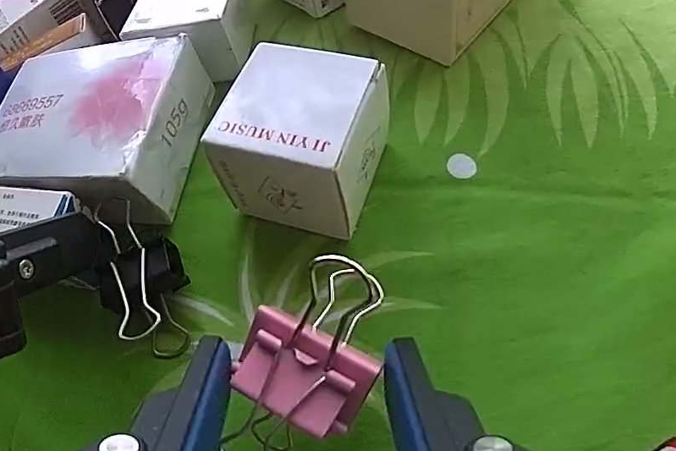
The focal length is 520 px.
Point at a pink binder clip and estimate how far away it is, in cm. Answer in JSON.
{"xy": [307, 381], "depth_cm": 11.1}
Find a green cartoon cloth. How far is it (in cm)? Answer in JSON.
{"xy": [673, 224], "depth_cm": 13.6}
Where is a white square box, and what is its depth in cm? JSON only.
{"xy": [293, 140], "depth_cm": 13.4}
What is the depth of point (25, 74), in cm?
19.7
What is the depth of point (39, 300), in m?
0.175
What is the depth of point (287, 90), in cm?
14.3
